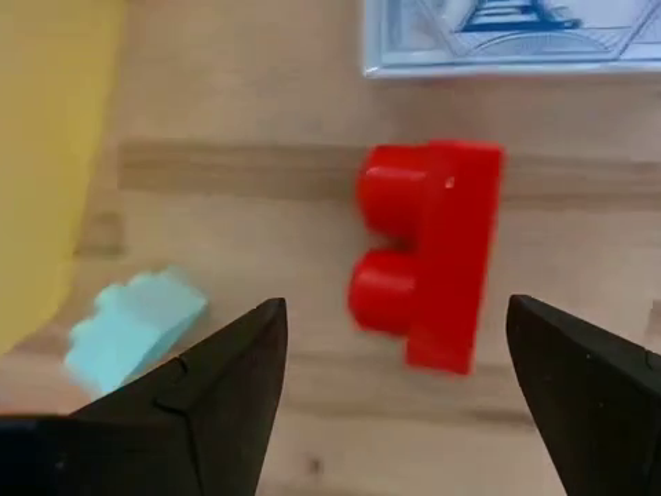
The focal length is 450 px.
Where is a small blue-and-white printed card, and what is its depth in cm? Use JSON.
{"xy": [428, 36], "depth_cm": 12.5}
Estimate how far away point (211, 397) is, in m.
0.064
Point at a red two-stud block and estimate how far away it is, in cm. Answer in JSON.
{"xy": [426, 185], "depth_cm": 13.0}
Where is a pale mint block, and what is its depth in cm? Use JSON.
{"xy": [148, 309], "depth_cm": 15.3}
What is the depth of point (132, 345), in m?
0.146
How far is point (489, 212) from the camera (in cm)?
12.9
